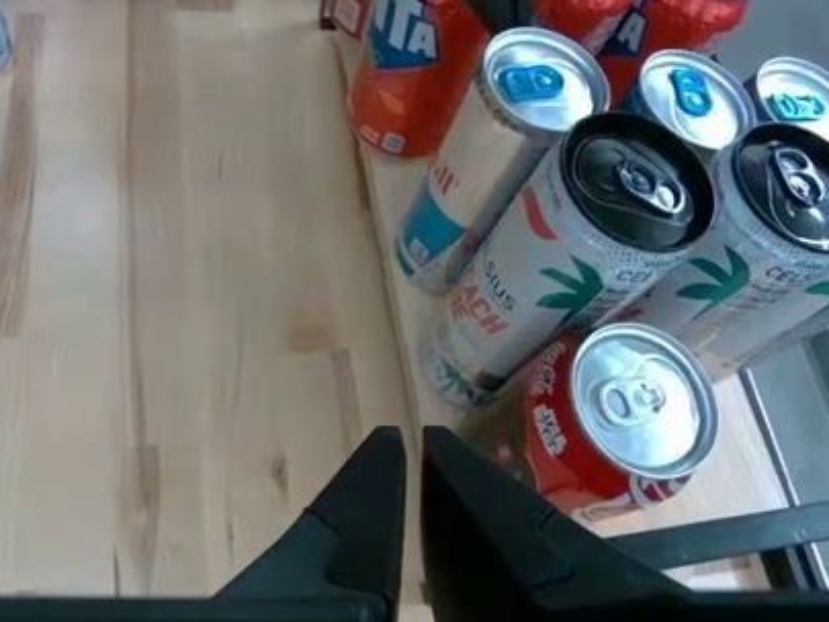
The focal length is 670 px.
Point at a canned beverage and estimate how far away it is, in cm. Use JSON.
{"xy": [537, 89], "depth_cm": 24.9}
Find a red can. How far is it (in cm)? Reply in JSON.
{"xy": [428, 35], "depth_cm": 30.8}
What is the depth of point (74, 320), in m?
0.363
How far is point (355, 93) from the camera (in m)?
0.373
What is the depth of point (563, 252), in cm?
21.4
